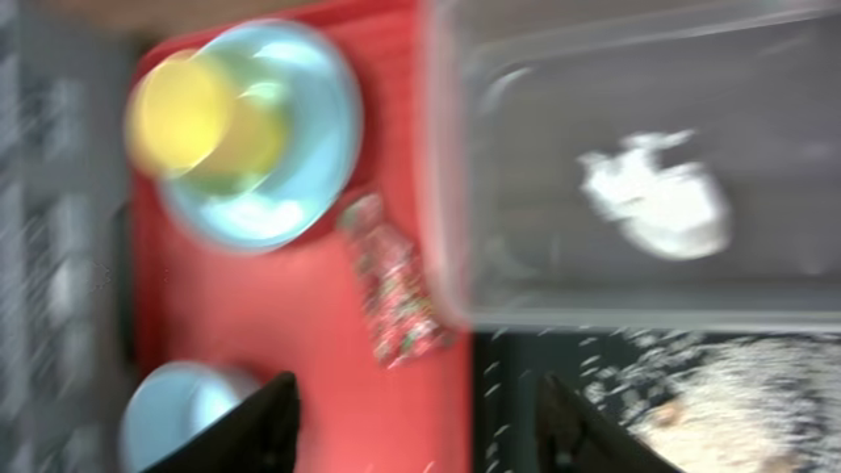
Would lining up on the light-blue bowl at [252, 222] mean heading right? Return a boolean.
False
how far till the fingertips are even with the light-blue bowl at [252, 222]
Around 259 mm to go.
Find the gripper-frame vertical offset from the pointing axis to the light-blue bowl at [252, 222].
The gripper should go 69 mm down.
